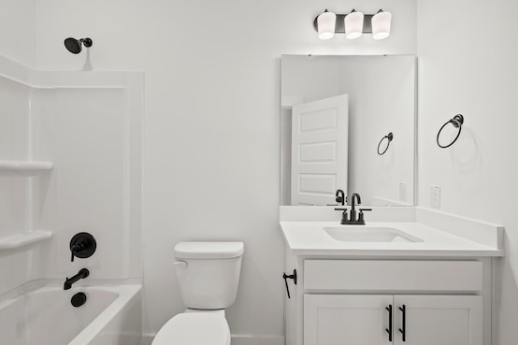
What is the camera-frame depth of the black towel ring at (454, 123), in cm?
145.2
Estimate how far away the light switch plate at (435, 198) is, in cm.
169.7
